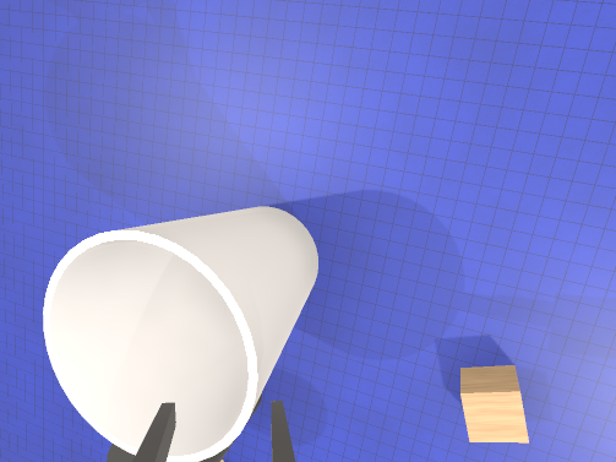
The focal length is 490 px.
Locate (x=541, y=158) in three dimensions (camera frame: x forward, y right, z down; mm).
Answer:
(216, 98, -30)

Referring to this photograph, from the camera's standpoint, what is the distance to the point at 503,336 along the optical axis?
0.777 ft

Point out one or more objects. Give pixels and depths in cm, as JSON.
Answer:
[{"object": "cube", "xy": [492, 405], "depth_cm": 22.0}, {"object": "cup", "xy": [176, 324], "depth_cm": 22.5}]

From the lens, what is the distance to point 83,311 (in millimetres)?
180

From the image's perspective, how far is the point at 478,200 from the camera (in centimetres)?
22.7

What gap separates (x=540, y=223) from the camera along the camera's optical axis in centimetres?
22.2

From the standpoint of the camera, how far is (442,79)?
22.0 centimetres

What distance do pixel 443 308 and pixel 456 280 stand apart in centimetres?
1.5

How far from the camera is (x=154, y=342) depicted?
21.0 centimetres

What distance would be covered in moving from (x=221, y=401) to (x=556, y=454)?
0.17 meters

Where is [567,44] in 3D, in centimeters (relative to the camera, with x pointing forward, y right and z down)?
(20.5, 10.3, -7.4)

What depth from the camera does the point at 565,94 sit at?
8.22 inches

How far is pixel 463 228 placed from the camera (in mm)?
231

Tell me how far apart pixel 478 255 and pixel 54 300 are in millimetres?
179
